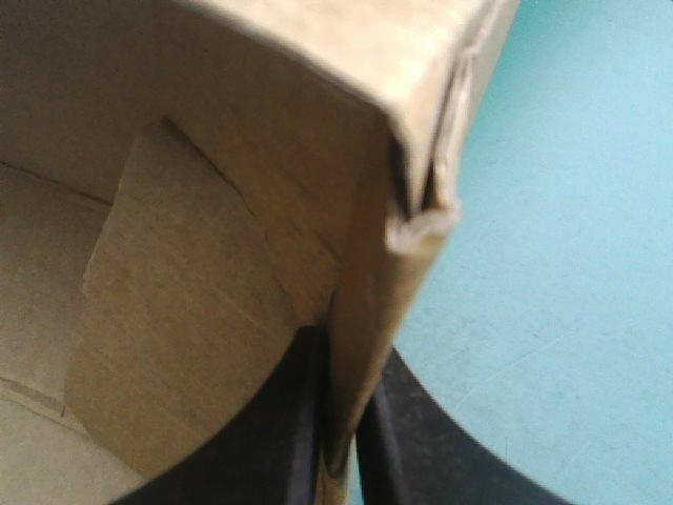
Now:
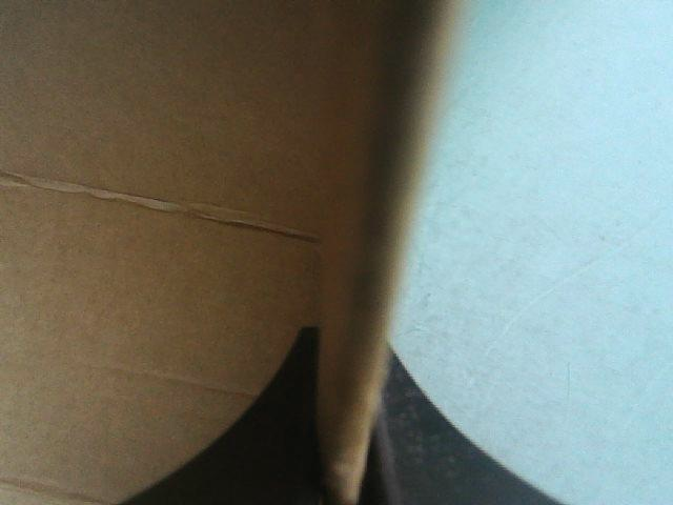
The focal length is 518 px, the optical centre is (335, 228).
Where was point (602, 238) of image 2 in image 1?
[535, 335]
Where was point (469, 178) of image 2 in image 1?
[430, 283]
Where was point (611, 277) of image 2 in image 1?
[542, 367]
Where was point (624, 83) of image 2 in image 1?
[553, 213]
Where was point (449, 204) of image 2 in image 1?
[414, 303]
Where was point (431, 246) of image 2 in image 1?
[399, 337]
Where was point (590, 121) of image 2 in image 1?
[526, 241]
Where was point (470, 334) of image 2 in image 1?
hidden
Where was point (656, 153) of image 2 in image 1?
[579, 268]
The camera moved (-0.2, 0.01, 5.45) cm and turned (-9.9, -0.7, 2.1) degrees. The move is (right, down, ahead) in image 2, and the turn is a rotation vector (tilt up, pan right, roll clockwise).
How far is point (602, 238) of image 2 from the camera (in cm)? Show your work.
In image 1: (535, 335)
Lens distortion: small
Corrected for the turn = (535, 335) rotated by (9.9, 0.7, -2.1) degrees = (541, 237)
Shift in x = 541 − 602 = -61 px
Pixels from centre = 541 − 335 = 206 px
Depth = (focal length × move right − pixels from centre × move ahead) ÷ shift = (518 × (-0.2) − 206 × 5.45) ÷ (-61) = (-103.6 − 1122.7) ÷ (-61) = -1226.3 ÷ (-61) = 20.1 cm
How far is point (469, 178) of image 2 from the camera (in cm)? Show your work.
In image 1: (430, 283)
Lens distortion: small
Corrected for the turn = (430, 283) rotated by (9.9, 0.7, -2.1) degrees = (437, 190)
Shift in x = 437 − 469 = -32 px
Pixels from centre = 437 − 335 = 102 px
Depth = (focal length × move right − pixels from centre × move ahead) ÷ shift = (518 × (-0.2) − 102 × 5.45) ÷ (-32) = (-103.6 − 555.9) ÷ (-32) = -659.5 ÷ (-32) = 20.6 cm
